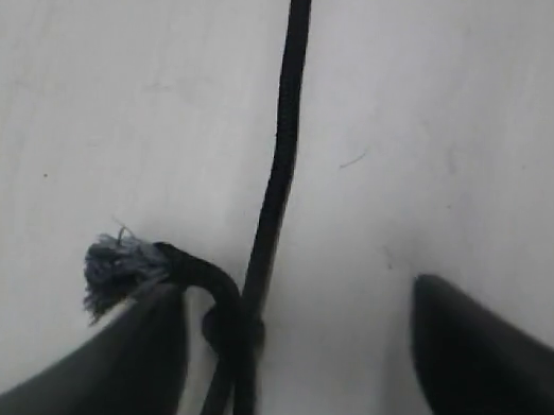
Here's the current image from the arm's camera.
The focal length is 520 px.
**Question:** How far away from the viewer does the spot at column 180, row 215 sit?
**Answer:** ~0.190 m

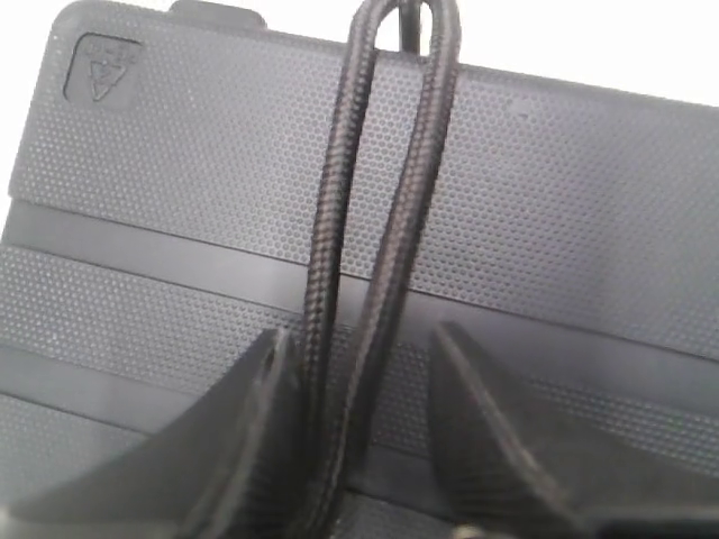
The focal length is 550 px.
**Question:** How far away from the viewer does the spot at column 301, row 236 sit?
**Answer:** ~0.140 m

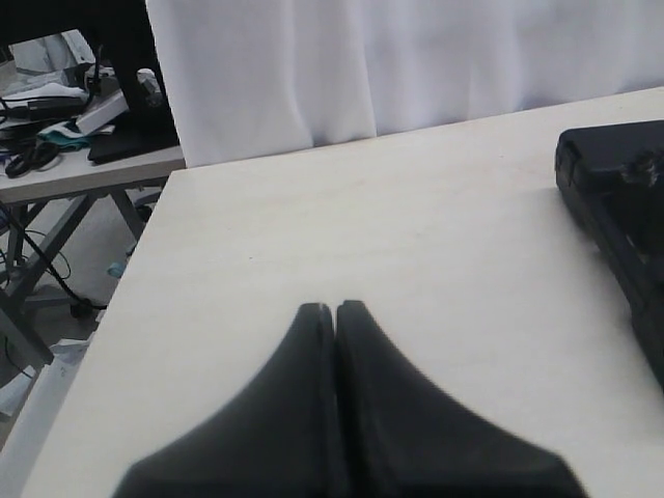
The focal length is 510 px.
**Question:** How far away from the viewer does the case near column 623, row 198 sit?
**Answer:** ~0.389 m

